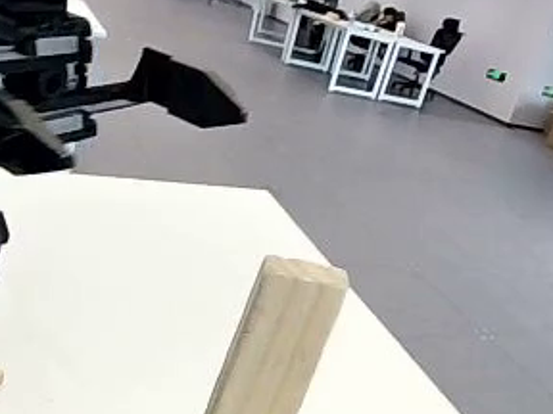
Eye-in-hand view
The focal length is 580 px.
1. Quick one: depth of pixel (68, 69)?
305 mm
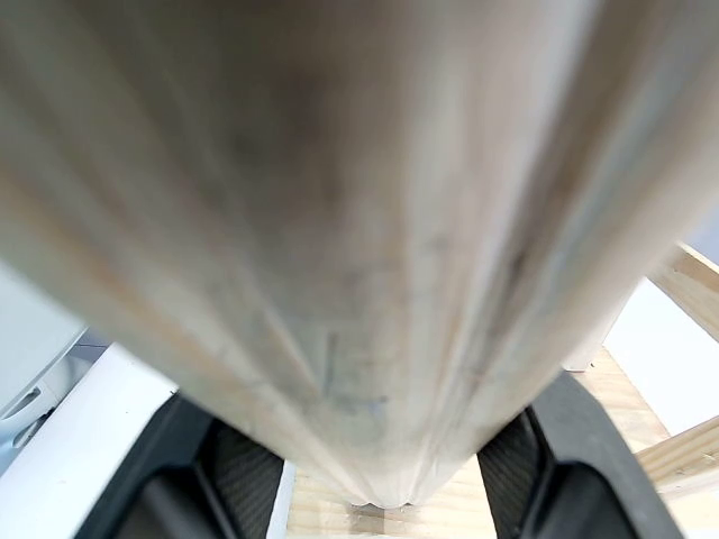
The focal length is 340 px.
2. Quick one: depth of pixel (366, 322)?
70 mm
